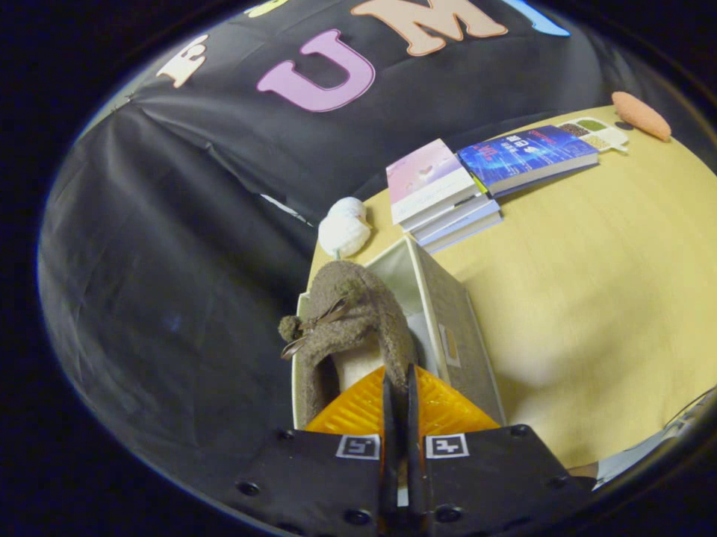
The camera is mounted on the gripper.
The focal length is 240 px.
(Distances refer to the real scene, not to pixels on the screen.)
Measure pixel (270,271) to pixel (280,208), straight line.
280 millimetres
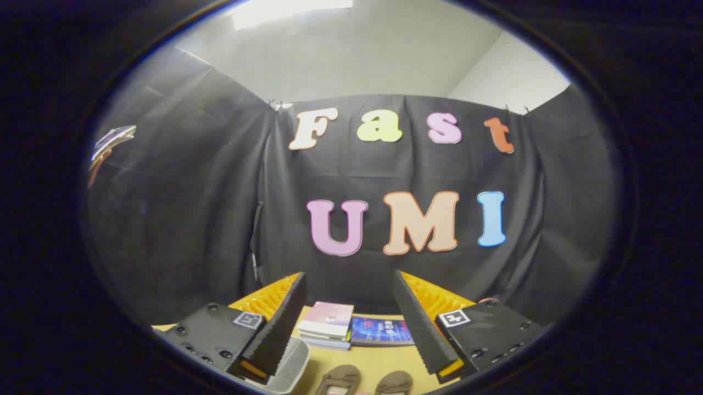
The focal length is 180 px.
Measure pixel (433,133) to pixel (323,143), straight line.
645 millimetres
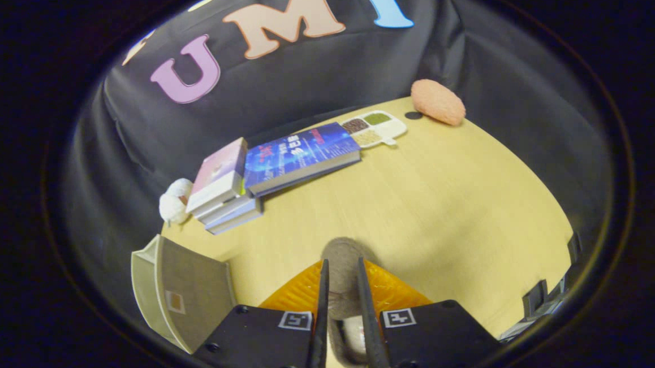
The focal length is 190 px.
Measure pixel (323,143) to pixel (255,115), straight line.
403 millimetres
